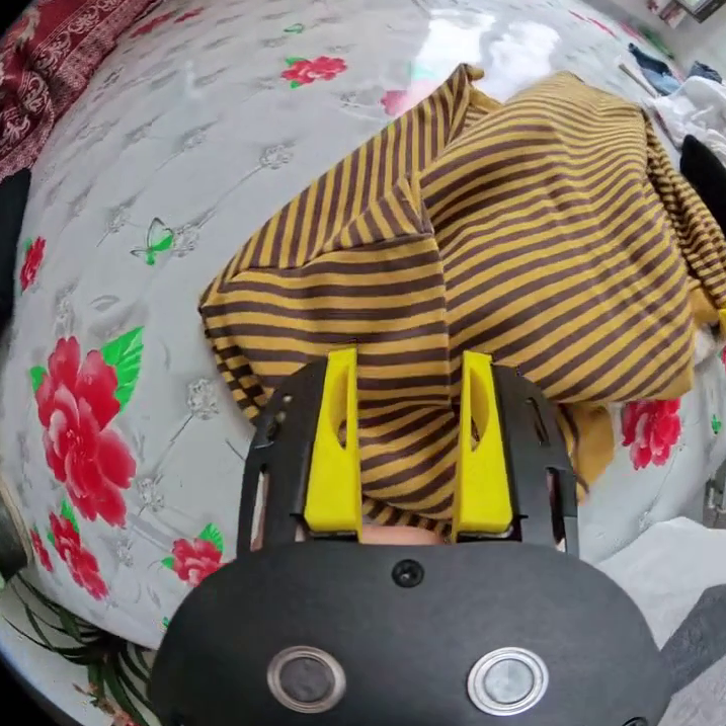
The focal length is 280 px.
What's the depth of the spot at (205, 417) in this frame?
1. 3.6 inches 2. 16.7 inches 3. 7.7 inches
3. 7.7 inches
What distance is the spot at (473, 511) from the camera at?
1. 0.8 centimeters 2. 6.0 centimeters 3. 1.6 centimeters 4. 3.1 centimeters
2. 6.0 centimeters
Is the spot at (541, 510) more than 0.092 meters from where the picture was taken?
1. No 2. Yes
1. No
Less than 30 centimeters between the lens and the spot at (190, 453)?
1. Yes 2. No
1. Yes
